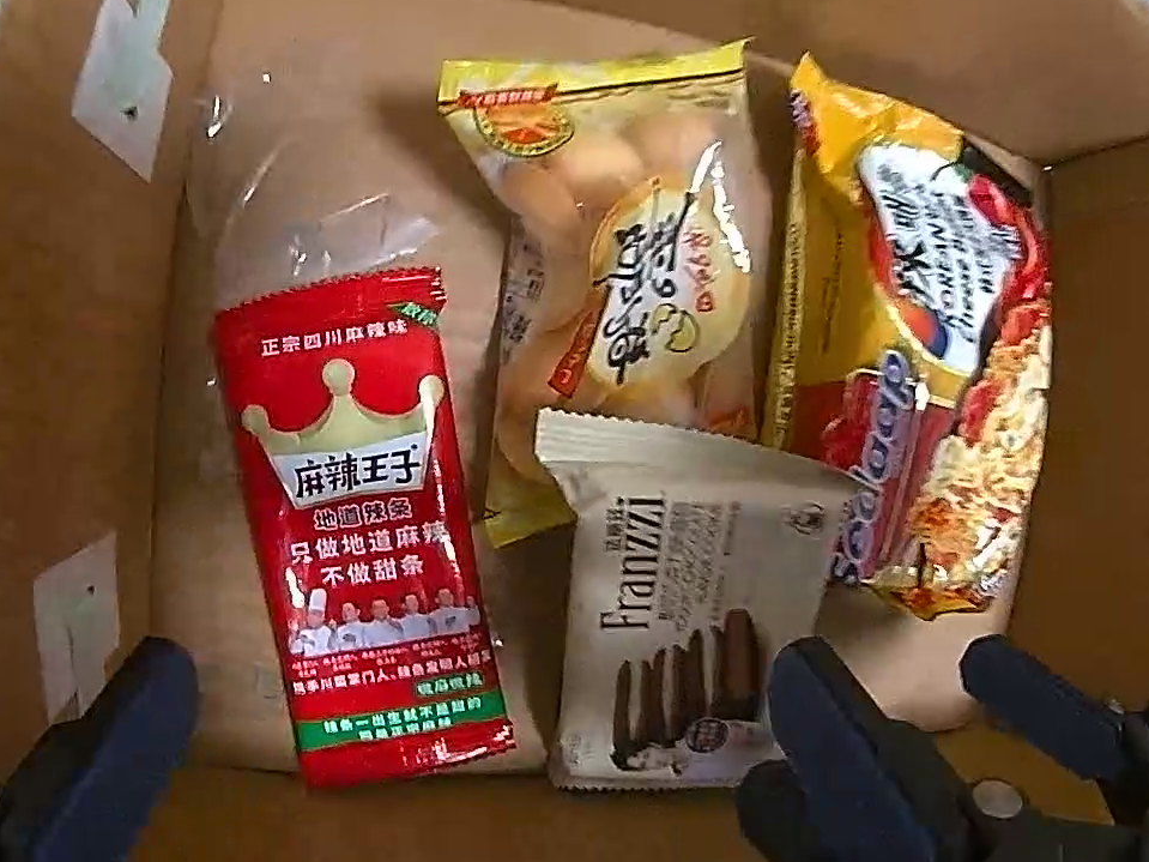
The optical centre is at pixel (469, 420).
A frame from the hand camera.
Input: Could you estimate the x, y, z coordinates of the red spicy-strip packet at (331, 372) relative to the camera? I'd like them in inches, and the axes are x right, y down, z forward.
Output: (-1.6, -0.9, 7.2)
